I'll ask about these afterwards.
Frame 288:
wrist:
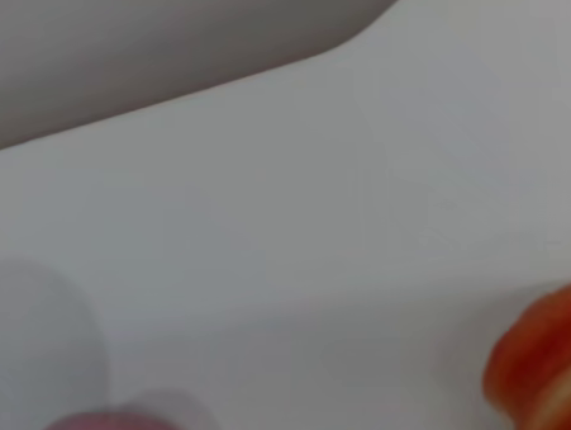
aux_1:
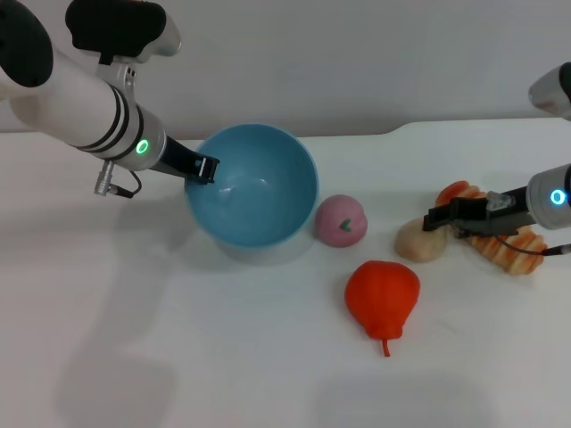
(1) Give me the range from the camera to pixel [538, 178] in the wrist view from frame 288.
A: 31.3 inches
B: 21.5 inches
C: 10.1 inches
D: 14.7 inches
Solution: C
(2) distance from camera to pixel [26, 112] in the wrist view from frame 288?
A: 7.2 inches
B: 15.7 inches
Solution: B
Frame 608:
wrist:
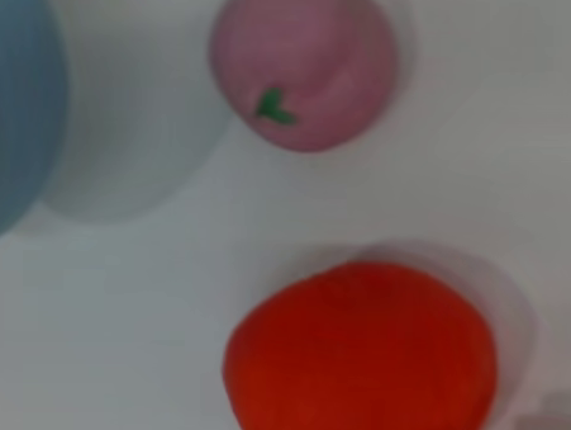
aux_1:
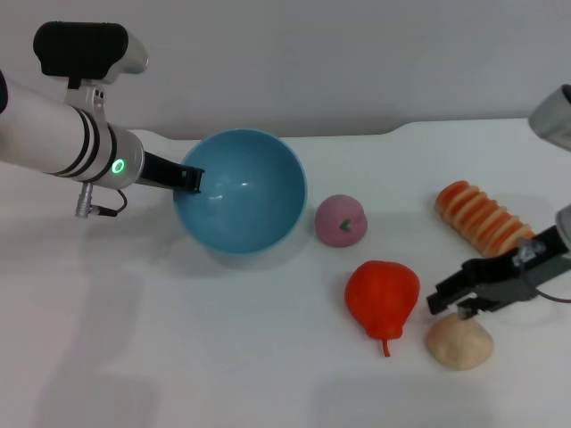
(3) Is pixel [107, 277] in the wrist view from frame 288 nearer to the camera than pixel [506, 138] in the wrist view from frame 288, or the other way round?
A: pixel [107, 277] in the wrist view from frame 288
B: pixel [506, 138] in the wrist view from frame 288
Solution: B
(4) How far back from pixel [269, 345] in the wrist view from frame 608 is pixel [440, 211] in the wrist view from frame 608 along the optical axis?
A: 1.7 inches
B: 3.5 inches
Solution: A
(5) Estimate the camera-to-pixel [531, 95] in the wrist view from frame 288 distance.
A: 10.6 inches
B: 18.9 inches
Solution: A
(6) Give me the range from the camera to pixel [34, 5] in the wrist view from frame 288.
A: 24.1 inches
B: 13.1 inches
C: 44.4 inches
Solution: B
